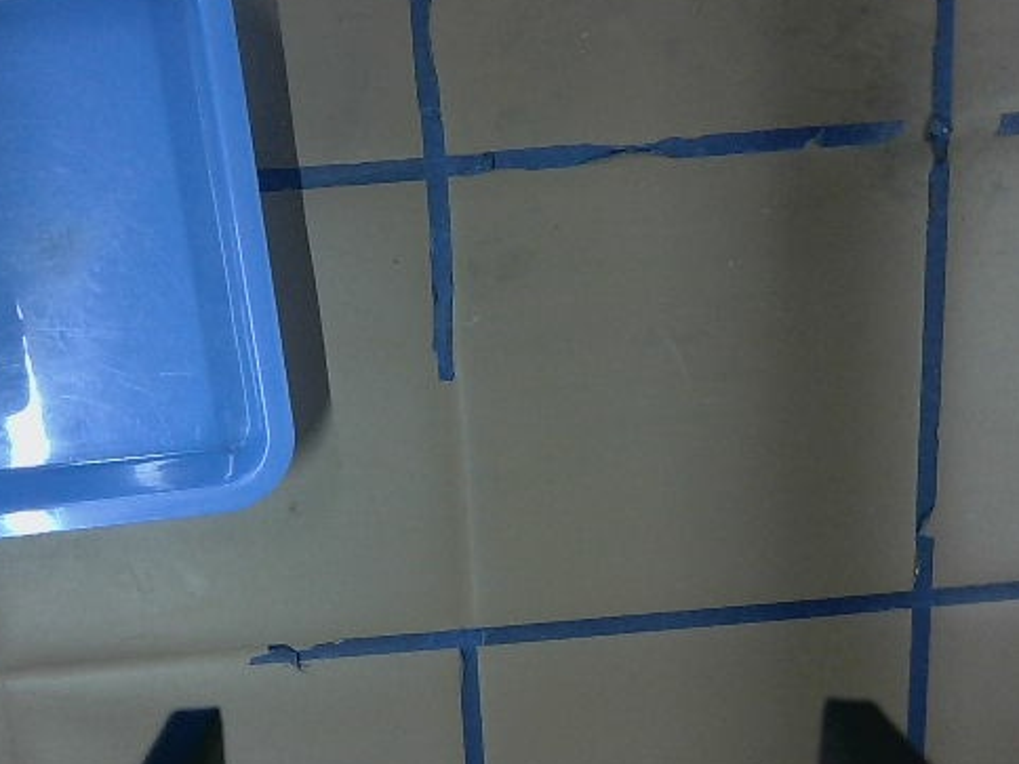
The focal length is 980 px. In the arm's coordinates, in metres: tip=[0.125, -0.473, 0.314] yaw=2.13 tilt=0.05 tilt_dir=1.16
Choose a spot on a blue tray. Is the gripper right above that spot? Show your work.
Blue tray: at (30, 78)
Spot straight below the gripper: (450, 389)
Offset right in the picture ≈ -0.186 m
Offset up in the picture ≈ 0.149 m
Picture right, in the arm's axes = (cos(yaw), sin(yaw)) = (cos(2.13), sin(2.13)) = (-0.531, 0.848)
Picture up, in the arm's axes = (-sin(yaw), cos(yaw)) = (-0.848, -0.531)
Move = offset right × picture right + offset up × picture up = -0.186 × (-0.531, 0.848) + 0.149 × (-0.848, -0.531) = (-0.028, -0.237) m
New position = tip + move = (0.125, -0.473) + (-0.028, -0.237) = (0.097, -0.710) m
Distance to move = √((-0.028)² + (-0.237)²) = 0.239 m
Lined up (within 0.02 m)? 0.239 ≥ 0.02, so no
